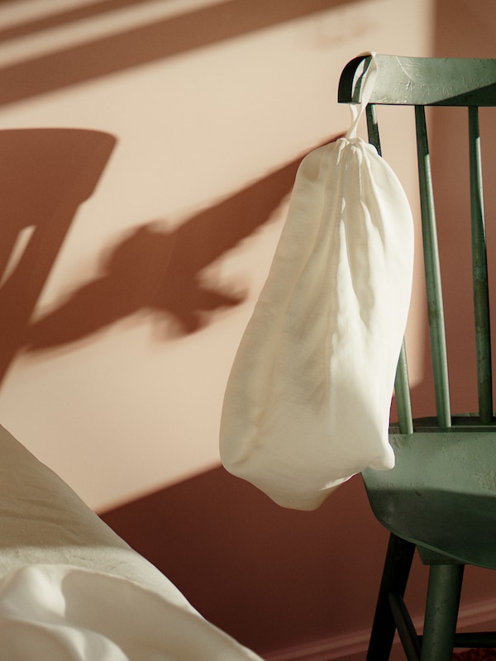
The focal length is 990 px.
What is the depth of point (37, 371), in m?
1.25
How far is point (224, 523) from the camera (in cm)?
139.1
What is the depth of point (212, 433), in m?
1.35
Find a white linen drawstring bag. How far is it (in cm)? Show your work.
Position in the image: (326, 330)
Edges: (286, 506), (372, 63)
Apparent size = √((372 − 286)² + (506 − 63)²) = 451 px
Physical size ≈ 49.0 cm
Distance from the camera = focal length × physical size ÷ apparent size = 990 × 49.0 ÷ 451 = 107.6 cm
